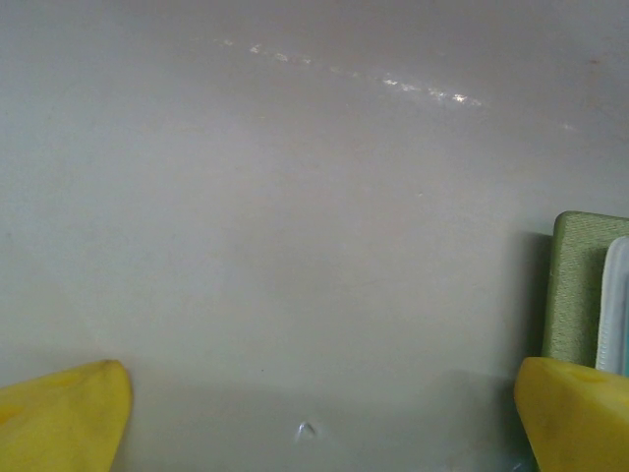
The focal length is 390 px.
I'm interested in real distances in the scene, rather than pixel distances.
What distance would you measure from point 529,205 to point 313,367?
0.074m

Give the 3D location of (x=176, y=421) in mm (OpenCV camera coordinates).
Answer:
(-35, 47, 96)

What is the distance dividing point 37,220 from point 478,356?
0.390ft

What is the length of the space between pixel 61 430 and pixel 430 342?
0.084 metres

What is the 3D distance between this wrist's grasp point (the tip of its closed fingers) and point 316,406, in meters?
0.011

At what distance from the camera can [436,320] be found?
0.337 feet

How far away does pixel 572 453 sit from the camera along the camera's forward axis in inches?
2.93

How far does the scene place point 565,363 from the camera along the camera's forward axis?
86 millimetres

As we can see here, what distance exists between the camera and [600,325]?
0.305 ft

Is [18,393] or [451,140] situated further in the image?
[451,140]

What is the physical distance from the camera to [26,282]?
0.095 m

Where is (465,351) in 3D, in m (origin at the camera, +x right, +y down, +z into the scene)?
(0.040, 0.031, 0.103)

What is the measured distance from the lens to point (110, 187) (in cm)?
9.7

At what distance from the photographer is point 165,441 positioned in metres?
0.096

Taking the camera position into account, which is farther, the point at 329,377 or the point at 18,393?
the point at 329,377

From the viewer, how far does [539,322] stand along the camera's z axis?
0.105 m

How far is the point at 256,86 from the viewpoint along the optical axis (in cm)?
10.2

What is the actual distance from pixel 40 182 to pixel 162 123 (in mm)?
34

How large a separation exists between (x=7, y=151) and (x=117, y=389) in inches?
2.56

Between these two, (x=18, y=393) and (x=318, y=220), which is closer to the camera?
(x=18, y=393)

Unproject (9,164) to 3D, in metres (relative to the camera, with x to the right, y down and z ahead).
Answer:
(-0.076, -0.018, 0.096)

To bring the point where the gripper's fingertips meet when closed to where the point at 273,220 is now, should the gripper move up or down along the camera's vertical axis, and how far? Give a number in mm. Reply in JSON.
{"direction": "up", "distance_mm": 39}

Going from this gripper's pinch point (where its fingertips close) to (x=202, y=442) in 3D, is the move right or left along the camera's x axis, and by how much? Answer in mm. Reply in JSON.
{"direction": "left", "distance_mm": 30}

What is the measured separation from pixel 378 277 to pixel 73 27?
0.102 m

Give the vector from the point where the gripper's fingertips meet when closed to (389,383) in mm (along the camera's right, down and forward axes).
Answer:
(18, 4, 7)
